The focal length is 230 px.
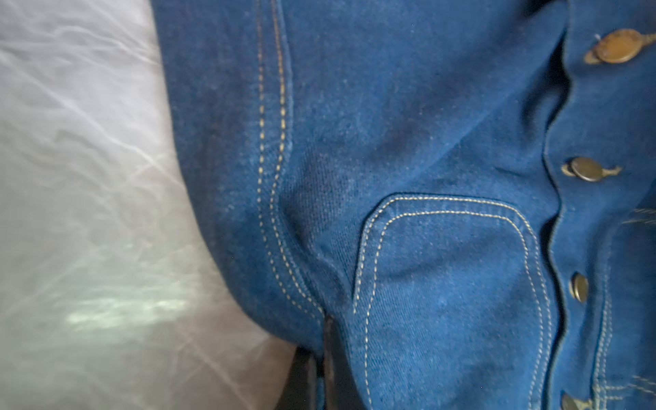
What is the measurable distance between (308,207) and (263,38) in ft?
0.195

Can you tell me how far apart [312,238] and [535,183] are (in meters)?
0.127

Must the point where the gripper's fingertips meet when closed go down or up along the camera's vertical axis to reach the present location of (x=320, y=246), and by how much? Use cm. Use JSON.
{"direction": "up", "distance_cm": 3.3}

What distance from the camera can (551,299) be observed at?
0.126 meters

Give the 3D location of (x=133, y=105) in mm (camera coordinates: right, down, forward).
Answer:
(-64, -31, 79)

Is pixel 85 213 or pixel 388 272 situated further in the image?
pixel 388 272

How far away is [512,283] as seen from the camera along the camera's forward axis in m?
0.118

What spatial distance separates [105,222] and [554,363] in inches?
8.68

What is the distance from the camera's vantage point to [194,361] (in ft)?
0.273

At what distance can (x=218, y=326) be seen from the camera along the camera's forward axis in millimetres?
86

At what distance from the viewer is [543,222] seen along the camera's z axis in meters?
0.127

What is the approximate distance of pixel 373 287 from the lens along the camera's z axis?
0.100 m

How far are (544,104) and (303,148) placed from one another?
0.139 m

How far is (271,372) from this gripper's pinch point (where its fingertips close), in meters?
0.023

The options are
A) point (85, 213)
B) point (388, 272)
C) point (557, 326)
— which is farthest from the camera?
point (557, 326)

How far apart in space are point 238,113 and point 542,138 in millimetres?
159

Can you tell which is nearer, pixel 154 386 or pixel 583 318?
pixel 154 386

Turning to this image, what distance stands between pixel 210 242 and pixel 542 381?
0.589 feet

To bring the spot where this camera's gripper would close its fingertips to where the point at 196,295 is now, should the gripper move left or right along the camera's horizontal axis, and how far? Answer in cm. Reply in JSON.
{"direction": "left", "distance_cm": 4.4}

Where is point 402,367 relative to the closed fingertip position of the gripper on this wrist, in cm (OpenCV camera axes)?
(3.8, 1.9, 0.9)

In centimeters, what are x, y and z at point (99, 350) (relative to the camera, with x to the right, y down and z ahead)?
(-7.1, 4.5, 7.4)

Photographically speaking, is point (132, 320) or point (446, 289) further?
point (446, 289)

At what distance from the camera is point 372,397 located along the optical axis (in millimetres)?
100

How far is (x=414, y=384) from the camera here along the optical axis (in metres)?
0.104

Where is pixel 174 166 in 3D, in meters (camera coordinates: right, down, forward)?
(-0.053, -0.011, 0.083)

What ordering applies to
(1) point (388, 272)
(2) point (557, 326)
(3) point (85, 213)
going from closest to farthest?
(3) point (85, 213) < (1) point (388, 272) < (2) point (557, 326)

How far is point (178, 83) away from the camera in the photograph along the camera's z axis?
8.3 centimetres
